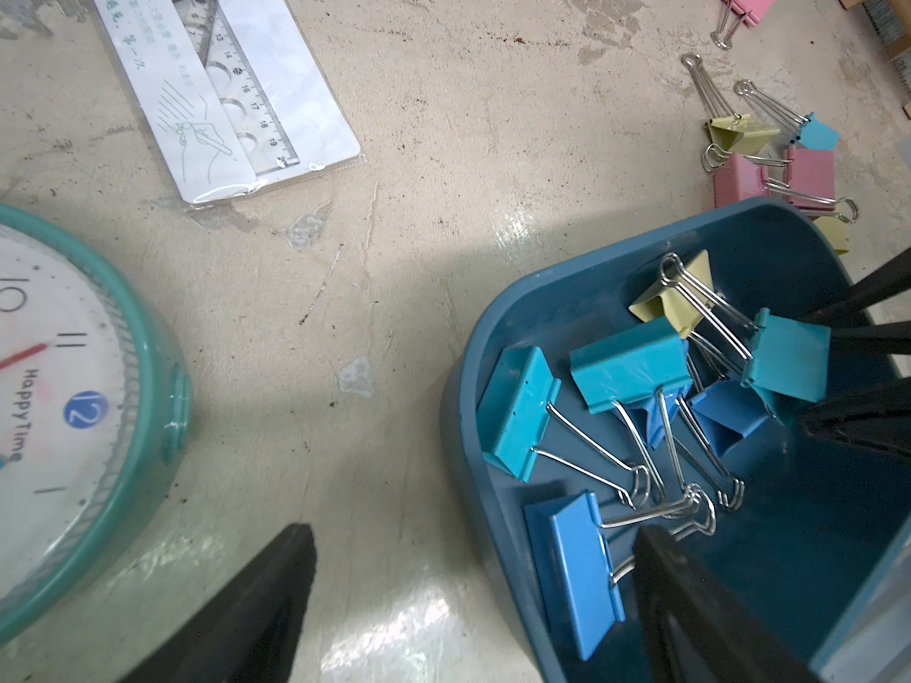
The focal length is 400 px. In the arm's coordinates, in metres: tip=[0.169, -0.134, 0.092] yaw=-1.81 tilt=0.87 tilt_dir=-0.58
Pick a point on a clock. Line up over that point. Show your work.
Clock: at (22, 375)
Where the gripper would land: (418, 515)
Error right in the image: about -0.118 m
Error up in the image: about 0.039 m
Image right, in the arm's axes = (cos(yaw), sin(yaw)) = (cos(-1.81), sin(-1.81)) = (-0.237, -0.972)
Image up, in the arm's axes = (-sin(yaw), cos(yaw)) = (0.972, -0.237)
Move = error right * image right + error up * image up = -0.118 * (-0.237, -0.972) + 0.039 * (0.972, -0.237) = (0.066, 0.105) m
Target = tip + move = (0.169, -0.134) + (0.066, 0.105) = (0.235, -0.029) m
Distance to move = sqrt(0.066^2 + 0.105^2) = 0.124 m
Lined up already (within 0.02 m)? 0.124 >= 0.02, so no
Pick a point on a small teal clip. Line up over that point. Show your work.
Small teal clip: at (819, 136)
Where the gripper would land: (418, 515)
Error right in the image: about 0.319 m
Error up in the image: about 0.264 m
Image right, in the arm's axes = (cos(yaw), sin(yaw)) = (cos(-1.81), sin(-1.81)) = (-0.237, -0.972)
Image up, in the arm's axes = (-sin(yaw), cos(yaw)) = (0.972, -0.237)
Move = error right * image right + error up * image up = 0.319 * (-0.237, -0.972) + 0.264 * (0.972, -0.237) = (0.181, -0.373) m
Target = tip + move = (0.169, -0.134) + (0.181, -0.373) = (0.350, -0.507) m
Distance to move = sqrt(0.181^2 + (-0.373)^2) = 0.415 m
Lined up already (within 0.02 m)? 0.415 >= 0.02, so no
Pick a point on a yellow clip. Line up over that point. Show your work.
Yellow clip: at (738, 133)
Where the gripper would land: (418, 515)
Error right in the image: about 0.237 m
Error up in the image: about 0.250 m
Image right, in the arm's axes = (cos(yaw), sin(yaw)) = (cos(-1.81), sin(-1.81)) = (-0.237, -0.972)
Image up, in the arm's axes = (-sin(yaw), cos(yaw)) = (0.972, -0.237)
Move = error right * image right + error up * image up = 0.237 * (-0.237, -0.972) + 0.250 * (0.972, -0.237) = (0.187, -0.290) m
Target = tip + move = (0.169, -0.134) + (0.187, -0.290) = (0.356, -0.424) m
Distance to move = sqrt(0.187^2 + (-0.290)^2) = 0.345 m
Lined up already (within 0.02 m)? 0.345 >= 0.02, so no
